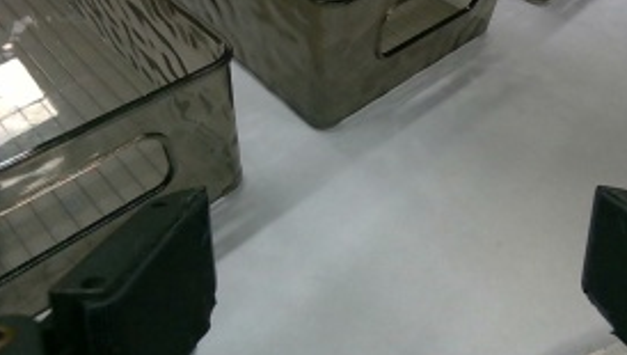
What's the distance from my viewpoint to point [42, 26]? 30.5 cm
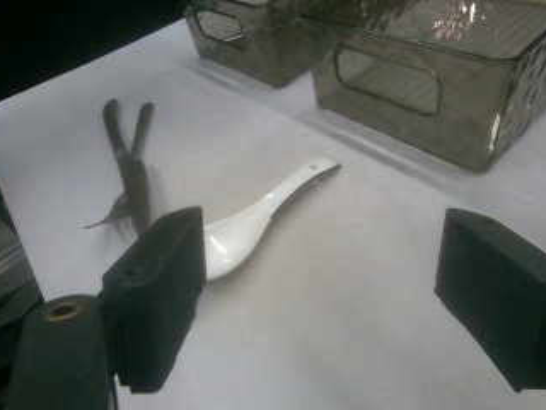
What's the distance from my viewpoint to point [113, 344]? 6.6 cm
